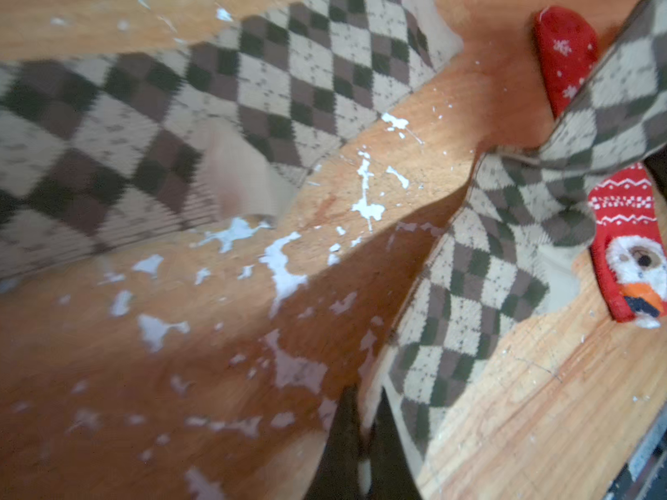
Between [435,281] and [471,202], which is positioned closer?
[435,281]

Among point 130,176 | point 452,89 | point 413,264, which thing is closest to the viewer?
point 130,176

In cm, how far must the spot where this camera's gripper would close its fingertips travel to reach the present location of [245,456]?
5.3

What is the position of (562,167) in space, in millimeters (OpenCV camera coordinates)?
(127, -43, 143)

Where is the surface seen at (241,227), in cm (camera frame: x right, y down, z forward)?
(-4.0, -0.9, 12.8)

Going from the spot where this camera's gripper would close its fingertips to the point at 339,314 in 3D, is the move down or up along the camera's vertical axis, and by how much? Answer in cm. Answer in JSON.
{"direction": "up", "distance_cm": 2.0}

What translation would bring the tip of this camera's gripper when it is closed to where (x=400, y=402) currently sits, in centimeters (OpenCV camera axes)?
(2.0, 1.6, 2.9)

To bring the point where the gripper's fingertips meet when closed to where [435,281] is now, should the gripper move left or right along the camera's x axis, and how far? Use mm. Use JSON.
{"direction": "right", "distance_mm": 42}

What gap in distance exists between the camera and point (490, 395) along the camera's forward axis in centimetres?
14.2

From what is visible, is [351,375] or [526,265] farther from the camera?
[526,265]

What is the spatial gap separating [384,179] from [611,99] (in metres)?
0.106

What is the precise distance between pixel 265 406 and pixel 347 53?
173 mm

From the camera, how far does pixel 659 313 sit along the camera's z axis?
0.544ft

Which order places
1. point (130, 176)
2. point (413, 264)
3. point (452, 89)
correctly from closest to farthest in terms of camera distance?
point (130, 176)
point (413, 264)
point (452, 89)

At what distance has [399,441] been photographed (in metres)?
0.070

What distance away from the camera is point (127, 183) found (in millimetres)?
121

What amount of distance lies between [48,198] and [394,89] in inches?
6.42

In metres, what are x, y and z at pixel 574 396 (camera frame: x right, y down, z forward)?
(0.144, 0.081, 0.155)

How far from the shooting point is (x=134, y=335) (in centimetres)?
11.2

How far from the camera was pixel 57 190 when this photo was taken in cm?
11.4

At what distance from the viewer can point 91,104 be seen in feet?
0.400

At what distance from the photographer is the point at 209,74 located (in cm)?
13.6

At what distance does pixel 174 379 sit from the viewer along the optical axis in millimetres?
112

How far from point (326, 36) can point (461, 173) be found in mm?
107

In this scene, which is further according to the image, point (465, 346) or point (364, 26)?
point (364, 26)

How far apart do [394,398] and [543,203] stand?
13.8 cm

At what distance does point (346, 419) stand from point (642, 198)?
27.0 cm
